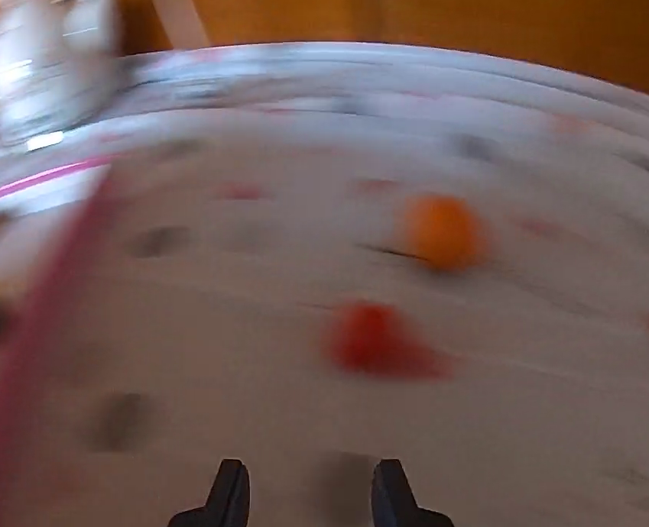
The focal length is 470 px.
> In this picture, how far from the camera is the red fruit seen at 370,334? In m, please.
0.181 m
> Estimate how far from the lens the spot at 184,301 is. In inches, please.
9.0 in
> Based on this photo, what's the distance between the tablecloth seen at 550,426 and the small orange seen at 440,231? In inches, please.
3.9 in
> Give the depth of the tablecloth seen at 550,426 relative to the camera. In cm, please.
16.4 cm
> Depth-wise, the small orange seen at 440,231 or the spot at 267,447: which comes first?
The spot at 267,447
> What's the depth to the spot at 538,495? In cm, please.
14.4 cm
